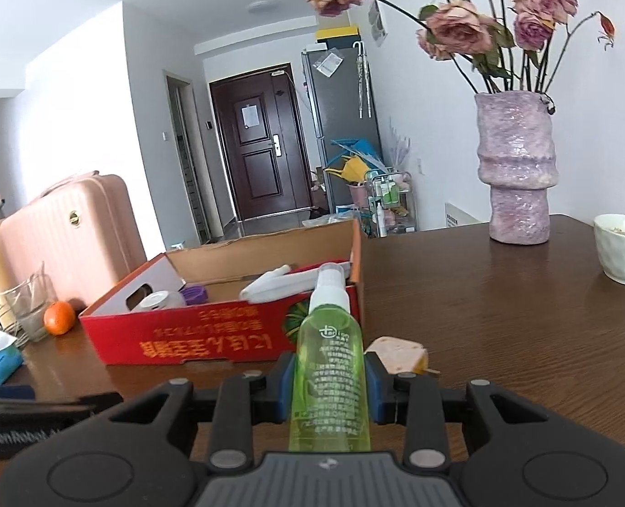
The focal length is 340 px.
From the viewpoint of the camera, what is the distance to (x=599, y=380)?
183 millimetres

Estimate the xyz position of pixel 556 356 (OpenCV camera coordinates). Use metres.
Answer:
(0.211, 0.086, 0.228)

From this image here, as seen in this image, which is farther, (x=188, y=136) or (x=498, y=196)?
(x=188, y=136)

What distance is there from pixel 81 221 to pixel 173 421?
0.560 m

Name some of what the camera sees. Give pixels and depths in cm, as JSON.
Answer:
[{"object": "green spray bottle", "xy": [331, 360], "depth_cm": 12.2}, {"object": "purple vase", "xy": [518, 166], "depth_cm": 41.9}]

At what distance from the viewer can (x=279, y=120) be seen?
4.484 metres

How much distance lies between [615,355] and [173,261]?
2.021ft

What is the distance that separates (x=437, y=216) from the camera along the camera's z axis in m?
1.621

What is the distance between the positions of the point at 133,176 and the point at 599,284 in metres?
3.013

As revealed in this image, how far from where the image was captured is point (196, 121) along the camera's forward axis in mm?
3816

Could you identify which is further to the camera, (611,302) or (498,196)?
(498,196)

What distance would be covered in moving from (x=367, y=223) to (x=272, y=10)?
3009 mm

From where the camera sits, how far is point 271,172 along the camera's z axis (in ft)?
15.467

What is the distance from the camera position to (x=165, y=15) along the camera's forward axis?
8.736 ft

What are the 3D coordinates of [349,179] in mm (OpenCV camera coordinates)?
(289, -592, 2640)

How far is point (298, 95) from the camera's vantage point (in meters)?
4.361

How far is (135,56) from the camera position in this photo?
238.6 centimetres

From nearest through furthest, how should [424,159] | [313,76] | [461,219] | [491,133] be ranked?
1. [491,133]
2. [461,219]
3. [424,159]
4. [313,76]
